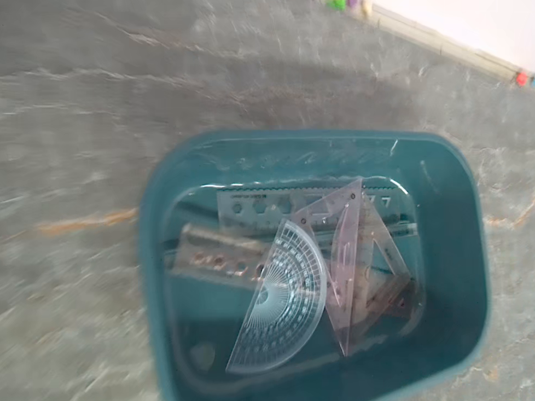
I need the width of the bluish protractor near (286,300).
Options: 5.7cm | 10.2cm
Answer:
5.7cm
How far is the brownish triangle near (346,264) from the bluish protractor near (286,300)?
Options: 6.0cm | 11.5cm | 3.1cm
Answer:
6.0cm
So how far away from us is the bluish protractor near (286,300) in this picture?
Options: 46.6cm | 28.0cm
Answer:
28.0cm
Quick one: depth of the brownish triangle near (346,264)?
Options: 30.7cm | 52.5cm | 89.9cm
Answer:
30.7cm
